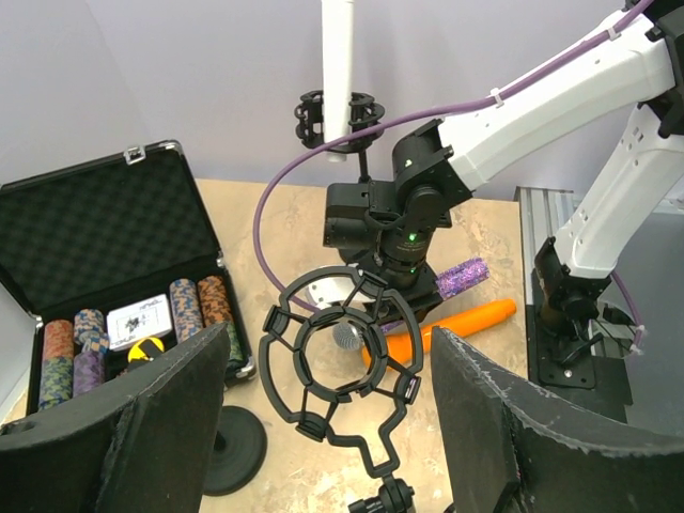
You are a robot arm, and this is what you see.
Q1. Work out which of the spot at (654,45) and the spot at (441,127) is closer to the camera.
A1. spot at (654,45)

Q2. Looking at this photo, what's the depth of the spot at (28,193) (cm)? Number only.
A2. 60.4

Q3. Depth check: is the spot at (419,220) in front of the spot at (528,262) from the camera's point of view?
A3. yes

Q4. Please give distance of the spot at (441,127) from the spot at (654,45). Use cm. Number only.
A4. 17.4

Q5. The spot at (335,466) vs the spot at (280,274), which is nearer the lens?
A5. spot at (335,466)

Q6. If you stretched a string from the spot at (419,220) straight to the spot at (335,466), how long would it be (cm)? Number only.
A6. 32.3

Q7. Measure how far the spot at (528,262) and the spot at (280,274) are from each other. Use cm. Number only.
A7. 40.8

